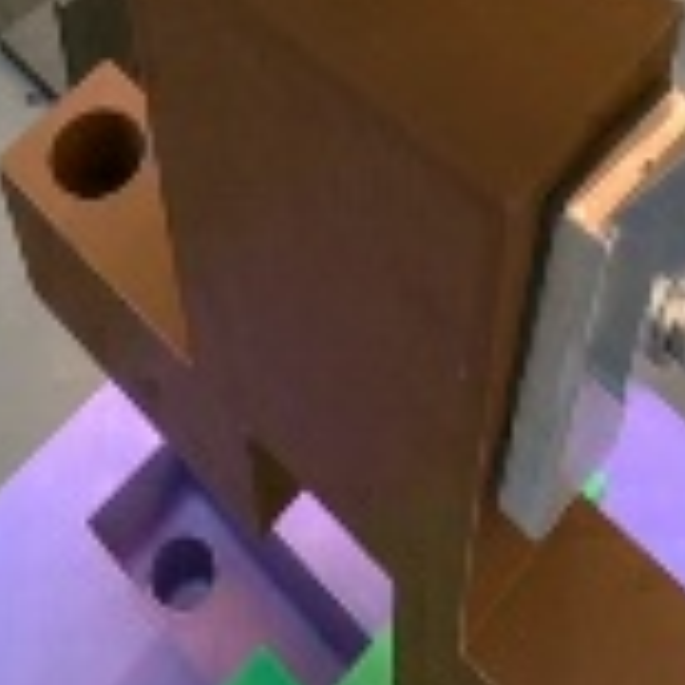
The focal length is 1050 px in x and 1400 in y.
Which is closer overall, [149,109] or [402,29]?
[402,29]

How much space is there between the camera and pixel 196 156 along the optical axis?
15.3 centimetres

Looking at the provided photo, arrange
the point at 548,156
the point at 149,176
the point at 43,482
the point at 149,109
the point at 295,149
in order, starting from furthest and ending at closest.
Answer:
the point at 43,482, the point at 149,176, the point at 149,109, the point at 295,149, the point at 548,156

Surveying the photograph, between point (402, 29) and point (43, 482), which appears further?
point (43, 482)

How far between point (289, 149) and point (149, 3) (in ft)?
0.09

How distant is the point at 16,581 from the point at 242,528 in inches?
2.49

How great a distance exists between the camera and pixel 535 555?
173 millimetres

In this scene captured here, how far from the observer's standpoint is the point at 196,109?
0.15 m

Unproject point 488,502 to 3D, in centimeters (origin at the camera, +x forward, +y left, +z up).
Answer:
(14.5, -2.0, -1.7)

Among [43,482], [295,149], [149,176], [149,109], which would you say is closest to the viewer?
[295,149]

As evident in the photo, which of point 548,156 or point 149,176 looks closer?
point 548,156

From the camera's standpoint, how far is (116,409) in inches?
11.40

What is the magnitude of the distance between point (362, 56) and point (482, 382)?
32 mm

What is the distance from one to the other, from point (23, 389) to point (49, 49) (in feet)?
0.42

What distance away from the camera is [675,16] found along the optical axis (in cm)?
12.2

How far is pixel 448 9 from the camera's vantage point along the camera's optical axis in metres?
0.12

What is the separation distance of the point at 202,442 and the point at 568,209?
4.37 inches

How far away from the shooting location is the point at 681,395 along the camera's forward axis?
1.187ft

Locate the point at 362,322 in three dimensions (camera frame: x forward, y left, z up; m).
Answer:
(0.140, -0.003, 0.002)

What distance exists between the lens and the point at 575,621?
16.8 cm

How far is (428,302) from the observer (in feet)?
0.41

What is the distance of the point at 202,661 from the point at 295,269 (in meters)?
0.15

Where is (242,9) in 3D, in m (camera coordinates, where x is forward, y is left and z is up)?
(0.129, 0.012, 0.030)
